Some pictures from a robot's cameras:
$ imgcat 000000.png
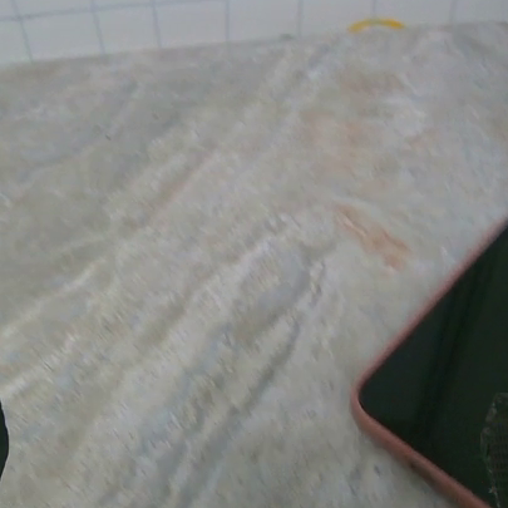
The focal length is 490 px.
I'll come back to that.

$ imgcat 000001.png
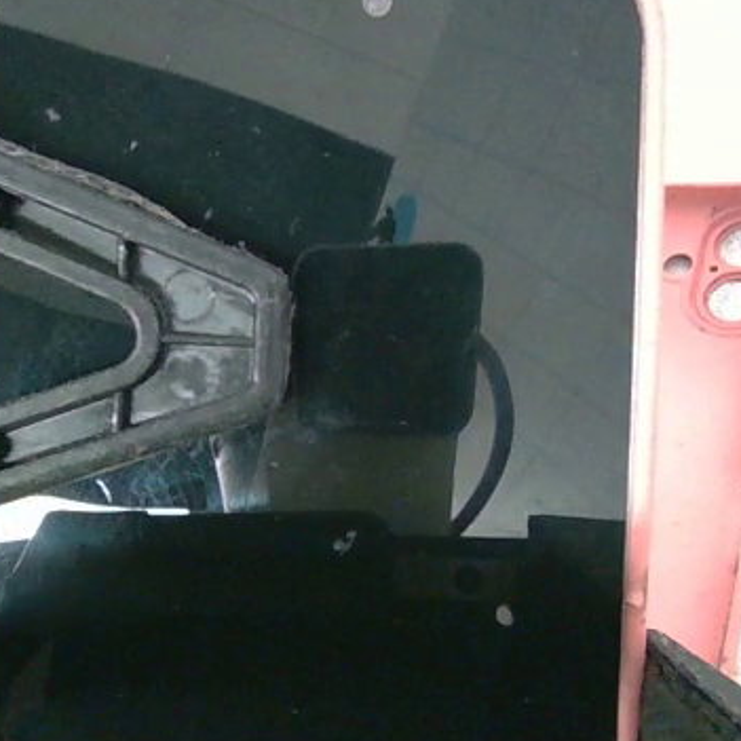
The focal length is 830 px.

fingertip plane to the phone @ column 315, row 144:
2 centimeters
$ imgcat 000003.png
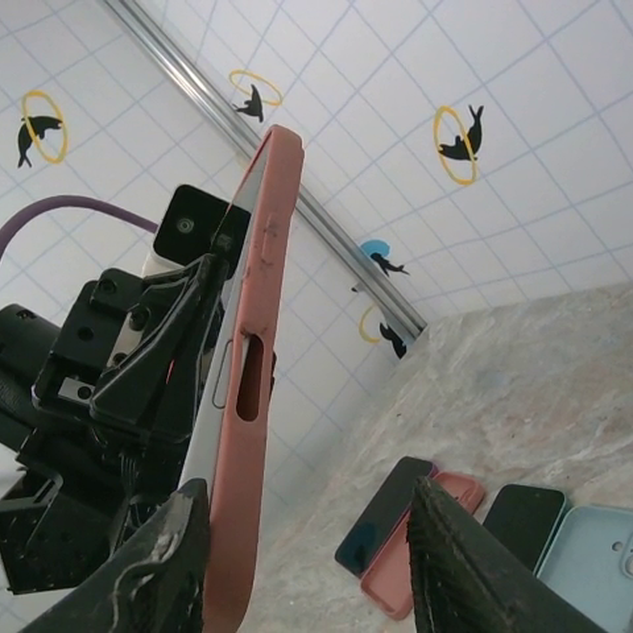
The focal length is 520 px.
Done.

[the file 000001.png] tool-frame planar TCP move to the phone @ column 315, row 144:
right 0 centimeters; up 6 centimeters
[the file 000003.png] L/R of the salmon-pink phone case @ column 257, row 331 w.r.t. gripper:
left
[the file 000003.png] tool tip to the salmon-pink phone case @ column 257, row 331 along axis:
4 centimeters
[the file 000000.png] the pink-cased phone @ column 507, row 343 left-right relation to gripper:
right
